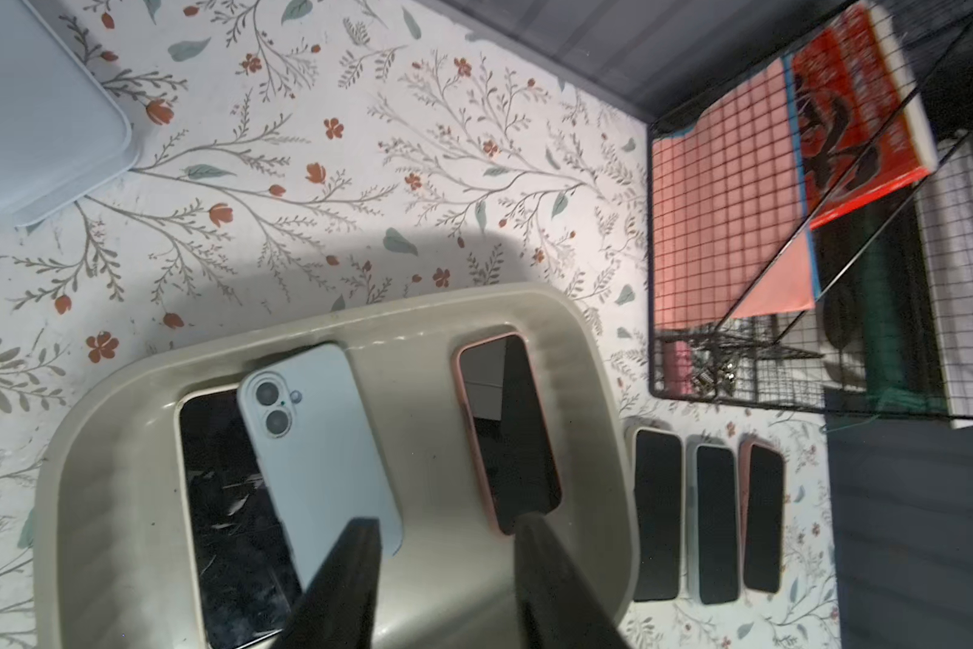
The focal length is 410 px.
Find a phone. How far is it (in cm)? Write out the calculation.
Location: (302, 406)
Opposite edges: (267, 482), (376, 444)
Apparent size = √((376 − 267)² + (482 − 444)²) = 115 px
Actual size ≈ 7.4 cm
Depth = focal length × actual size / apparent size = 410 × 7.4 / 115 = 26.4 cm
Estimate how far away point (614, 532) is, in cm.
33.0
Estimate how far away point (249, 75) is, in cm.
30.6
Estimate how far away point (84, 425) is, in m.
0.192
